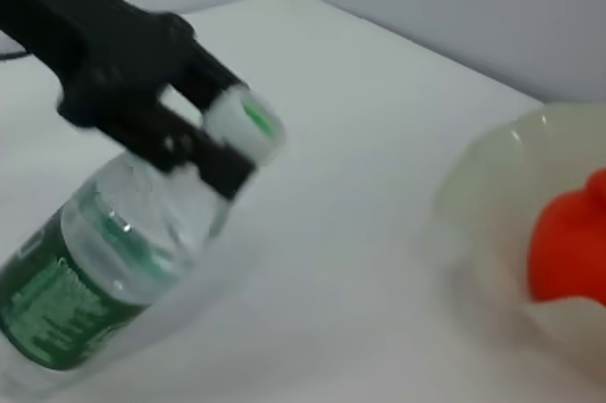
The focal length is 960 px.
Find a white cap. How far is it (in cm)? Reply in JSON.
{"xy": [238, 121], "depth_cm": 41.5}
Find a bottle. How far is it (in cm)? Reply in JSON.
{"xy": [134, 232], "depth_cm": 40.3}
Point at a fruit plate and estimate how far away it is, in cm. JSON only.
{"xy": [538, 157], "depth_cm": 52.6}
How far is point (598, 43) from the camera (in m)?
0.625
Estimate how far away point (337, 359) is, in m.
0.456
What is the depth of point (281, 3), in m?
0.937
